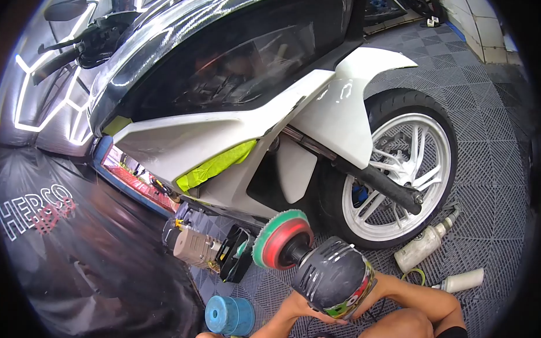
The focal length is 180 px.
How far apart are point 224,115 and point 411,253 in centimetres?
58.6

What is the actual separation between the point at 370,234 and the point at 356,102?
15.03 inches

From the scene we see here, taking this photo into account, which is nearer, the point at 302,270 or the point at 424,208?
the point at 302,270

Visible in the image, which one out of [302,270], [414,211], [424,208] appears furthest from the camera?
[424,208]

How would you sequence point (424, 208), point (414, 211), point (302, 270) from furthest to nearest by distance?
point (424, 208)
point (414, 211)
point (302, 270)

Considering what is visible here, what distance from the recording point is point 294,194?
1.228 feet

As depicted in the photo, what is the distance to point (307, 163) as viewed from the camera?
0.336 meters

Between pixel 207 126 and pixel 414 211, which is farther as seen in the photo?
pixel 414 211

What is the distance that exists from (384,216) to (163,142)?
2.402 ft

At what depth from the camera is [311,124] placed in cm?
26.3

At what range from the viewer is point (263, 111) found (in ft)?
0.473

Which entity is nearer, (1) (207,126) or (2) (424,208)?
(1) (207,126)

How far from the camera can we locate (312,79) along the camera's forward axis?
0.144 meters

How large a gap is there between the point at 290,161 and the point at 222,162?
198mm

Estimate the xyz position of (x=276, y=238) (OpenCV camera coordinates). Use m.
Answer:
(0.007, 0.075, 0.181)

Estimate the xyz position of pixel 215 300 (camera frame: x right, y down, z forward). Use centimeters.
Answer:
(-27.9, 68.2, 70.4)

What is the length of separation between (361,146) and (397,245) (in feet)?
1.643

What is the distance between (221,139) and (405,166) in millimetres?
459

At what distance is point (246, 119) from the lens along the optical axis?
0.473ft

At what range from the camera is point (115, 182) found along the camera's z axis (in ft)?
7.121

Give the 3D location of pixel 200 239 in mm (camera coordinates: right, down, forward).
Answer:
(-505, 510, 1153)

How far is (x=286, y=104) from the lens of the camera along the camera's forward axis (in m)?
0.143

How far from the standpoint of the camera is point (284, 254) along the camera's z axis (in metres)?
0.185
